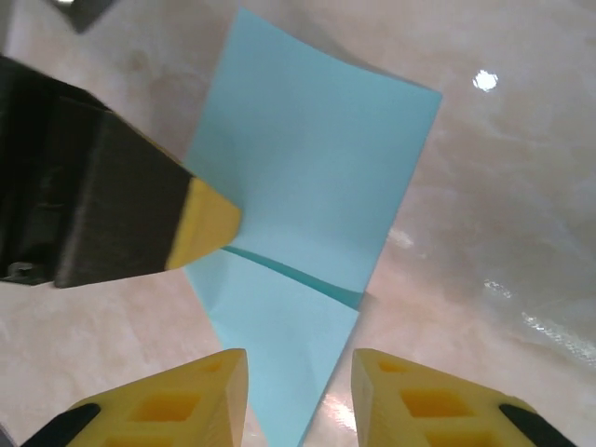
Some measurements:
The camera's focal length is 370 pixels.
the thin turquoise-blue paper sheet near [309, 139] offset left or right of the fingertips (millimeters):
right by 5
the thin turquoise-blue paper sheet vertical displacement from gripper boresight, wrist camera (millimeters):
up by 34
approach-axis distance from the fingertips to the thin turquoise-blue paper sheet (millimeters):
108
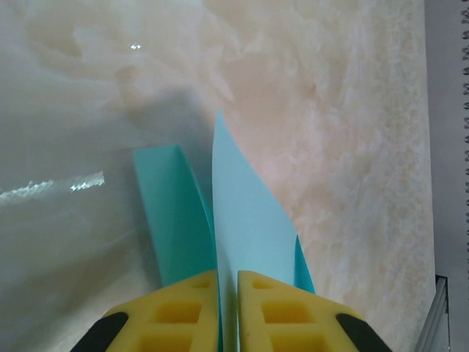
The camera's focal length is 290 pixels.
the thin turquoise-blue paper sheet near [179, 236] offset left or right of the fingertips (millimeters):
left by 22
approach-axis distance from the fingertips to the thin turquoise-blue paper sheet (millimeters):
27
